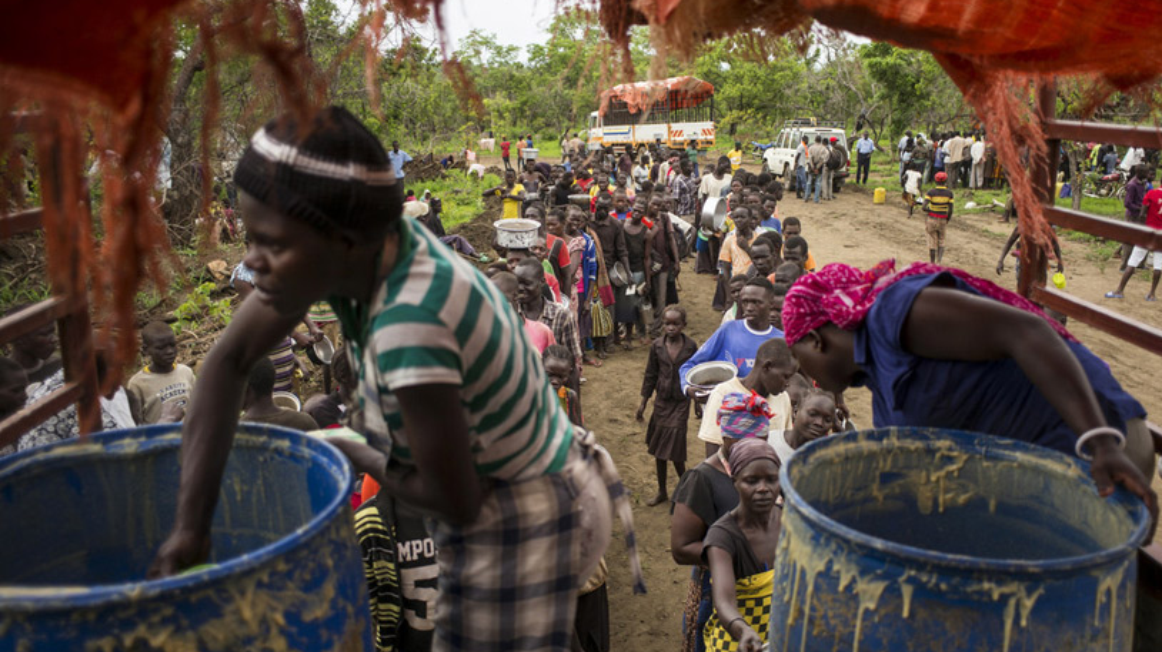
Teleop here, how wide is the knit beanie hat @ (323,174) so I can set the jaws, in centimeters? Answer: 22.5 centimeters.
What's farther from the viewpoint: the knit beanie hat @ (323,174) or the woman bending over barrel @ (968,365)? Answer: The woman bending over barrel.
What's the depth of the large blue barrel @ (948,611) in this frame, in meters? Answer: 1.775 meters.
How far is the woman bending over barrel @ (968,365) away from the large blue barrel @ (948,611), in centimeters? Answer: 64.1 centimeters.
